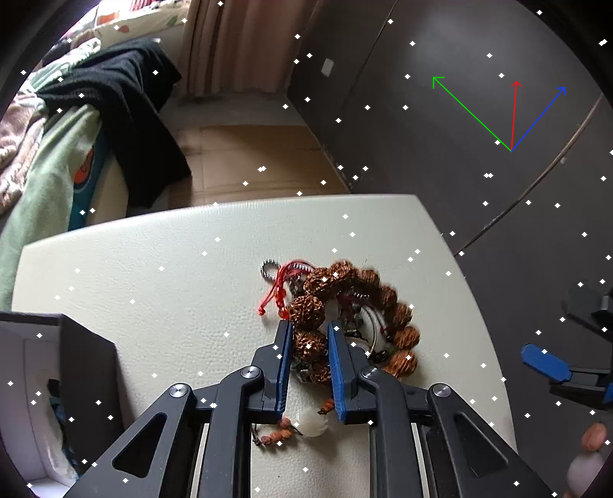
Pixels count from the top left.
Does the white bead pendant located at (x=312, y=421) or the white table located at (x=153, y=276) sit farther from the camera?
The white table.

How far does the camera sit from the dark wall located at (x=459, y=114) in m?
Roughly 0.42 m.

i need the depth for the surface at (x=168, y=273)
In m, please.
Roughly 0.14 m.

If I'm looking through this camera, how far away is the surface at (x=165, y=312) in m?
Roughly 0.13 m.

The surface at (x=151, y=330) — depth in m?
Roughly 0.12 m.

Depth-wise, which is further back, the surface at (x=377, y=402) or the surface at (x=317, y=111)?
The surface at (x=317, y=111).

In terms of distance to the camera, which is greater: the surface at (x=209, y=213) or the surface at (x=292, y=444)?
The surface at (x=209, y=213).

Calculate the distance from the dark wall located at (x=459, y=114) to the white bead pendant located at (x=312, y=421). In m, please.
Roughly 0.69 m.

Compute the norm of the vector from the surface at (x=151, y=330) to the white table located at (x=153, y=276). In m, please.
Roughly 0.04 m.

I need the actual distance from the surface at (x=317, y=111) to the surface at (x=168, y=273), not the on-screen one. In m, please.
Roughly 1.19 m.

